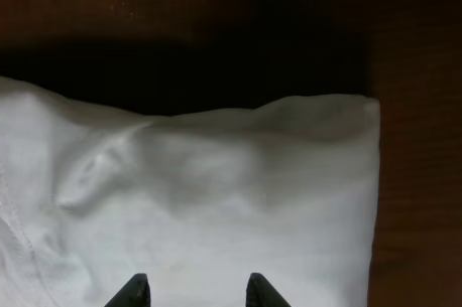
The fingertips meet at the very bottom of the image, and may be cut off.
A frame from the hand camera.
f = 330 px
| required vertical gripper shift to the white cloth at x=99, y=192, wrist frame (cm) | 0.7 up |
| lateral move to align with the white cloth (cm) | 4.3 to the left |
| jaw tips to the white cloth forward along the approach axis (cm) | 5.4 |
